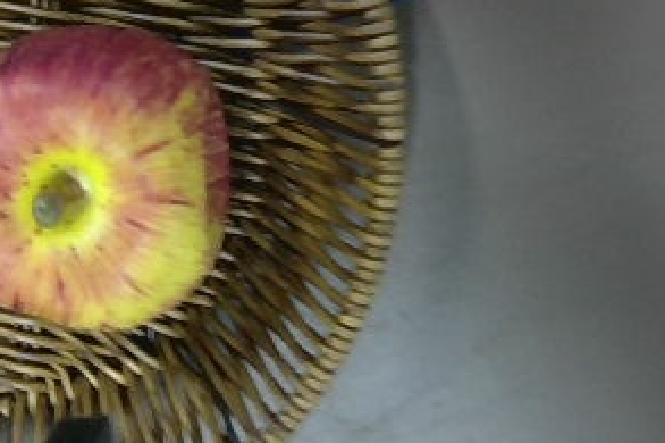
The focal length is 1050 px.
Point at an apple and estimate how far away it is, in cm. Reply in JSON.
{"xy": [80, 148], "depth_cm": 22.8}
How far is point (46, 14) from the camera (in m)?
0.267
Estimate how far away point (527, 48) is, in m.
0.266
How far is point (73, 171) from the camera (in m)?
0.229
